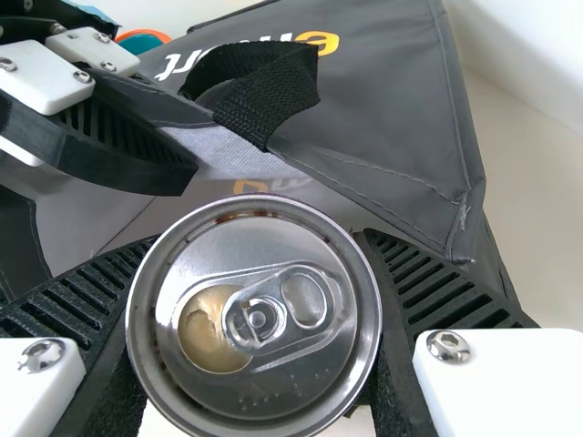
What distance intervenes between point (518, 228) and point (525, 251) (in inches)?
0.90

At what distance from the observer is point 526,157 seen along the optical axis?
0.353m

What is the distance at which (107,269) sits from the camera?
9.2 centimetres

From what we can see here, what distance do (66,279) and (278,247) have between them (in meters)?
0.052

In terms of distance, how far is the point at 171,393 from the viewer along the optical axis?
75mm

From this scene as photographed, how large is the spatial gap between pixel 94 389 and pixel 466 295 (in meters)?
0.079

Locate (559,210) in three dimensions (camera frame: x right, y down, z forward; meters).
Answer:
(0.241, -0.006, 0.318)

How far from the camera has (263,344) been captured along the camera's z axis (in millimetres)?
78

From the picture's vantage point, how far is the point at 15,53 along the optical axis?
0.488 feet

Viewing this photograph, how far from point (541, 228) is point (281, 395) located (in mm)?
330

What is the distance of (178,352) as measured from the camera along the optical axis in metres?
0.078

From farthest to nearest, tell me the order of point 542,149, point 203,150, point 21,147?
point 542,149 > point 203,150 > point 21,147

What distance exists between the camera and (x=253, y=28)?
12.22 inches

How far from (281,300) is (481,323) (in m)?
0.042

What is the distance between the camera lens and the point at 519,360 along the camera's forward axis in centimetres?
6.1

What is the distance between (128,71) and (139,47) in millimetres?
474

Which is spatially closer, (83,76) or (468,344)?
(468,344)

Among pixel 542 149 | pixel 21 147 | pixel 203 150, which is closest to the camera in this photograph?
pixel 21 147

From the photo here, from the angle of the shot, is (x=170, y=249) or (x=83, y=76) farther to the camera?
(x=83, y=76)

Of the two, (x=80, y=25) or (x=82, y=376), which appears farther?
(x=80, y=25)

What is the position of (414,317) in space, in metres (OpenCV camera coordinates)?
(0.027, 0.022, 0.079)

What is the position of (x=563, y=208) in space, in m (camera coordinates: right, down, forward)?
(0.244, -0.009, 0.319)

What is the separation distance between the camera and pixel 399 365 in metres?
0.067
